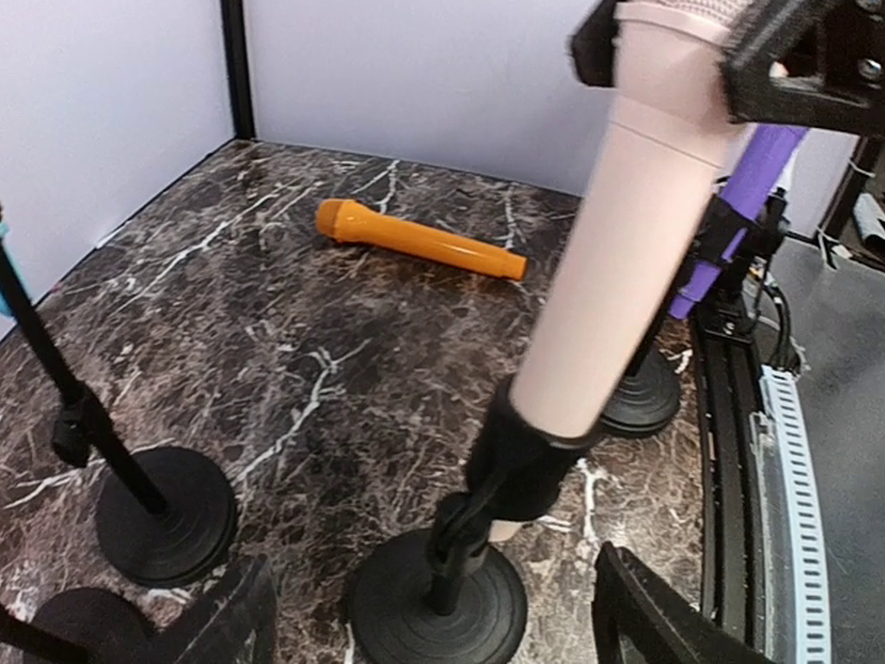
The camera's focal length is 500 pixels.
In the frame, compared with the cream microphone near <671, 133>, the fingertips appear lower.
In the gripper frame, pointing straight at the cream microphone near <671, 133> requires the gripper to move up.
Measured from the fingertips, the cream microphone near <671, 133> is 4.5 in away.
